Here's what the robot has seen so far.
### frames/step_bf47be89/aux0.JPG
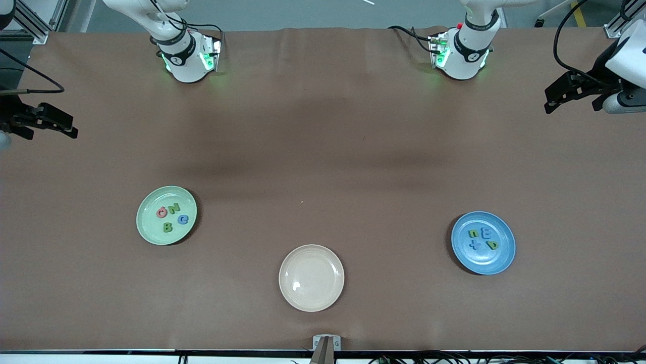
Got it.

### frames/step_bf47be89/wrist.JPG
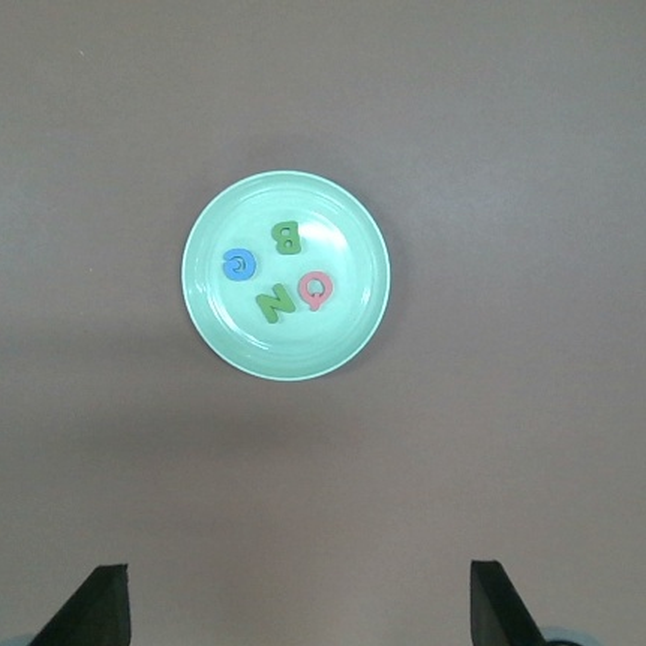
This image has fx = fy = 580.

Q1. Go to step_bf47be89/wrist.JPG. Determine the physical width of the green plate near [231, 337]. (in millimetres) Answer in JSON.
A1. {"result_mm": 199}

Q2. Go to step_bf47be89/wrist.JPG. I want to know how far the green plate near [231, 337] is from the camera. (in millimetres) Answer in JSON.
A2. {"result_mm": 577}

